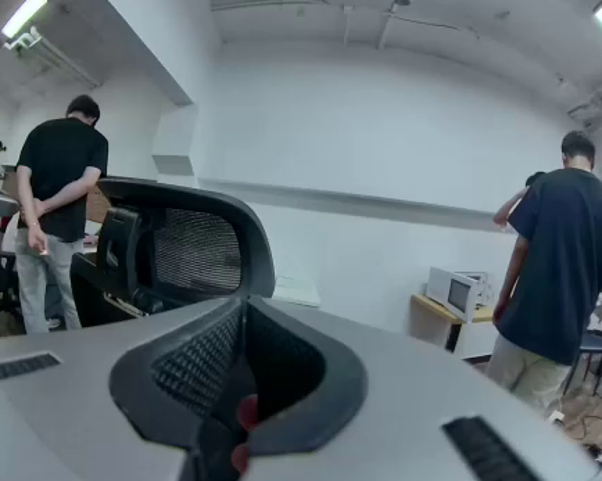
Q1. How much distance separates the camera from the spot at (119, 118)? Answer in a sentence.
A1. The distance between the lens and the spot at (119, 118) is 162.6 cm.

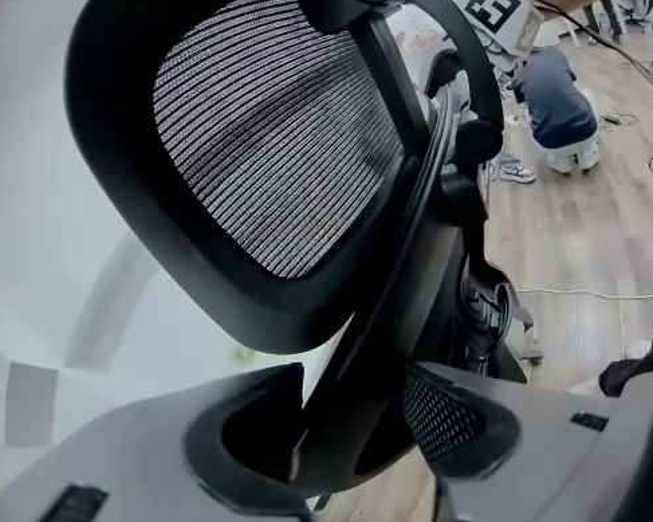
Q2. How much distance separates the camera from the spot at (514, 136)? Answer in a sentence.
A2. The distance between the lens and the spot at (514, 136) is 114.2 cm.

